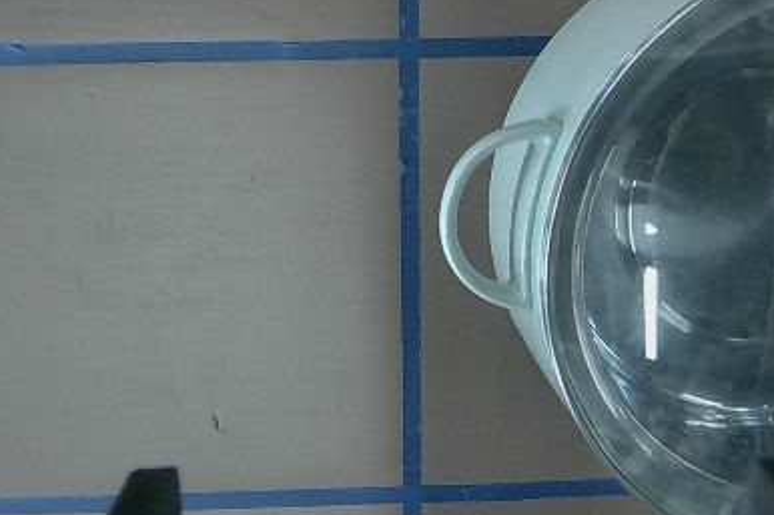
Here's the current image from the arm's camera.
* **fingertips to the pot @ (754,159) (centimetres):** 31
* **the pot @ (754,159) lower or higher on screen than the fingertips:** higher
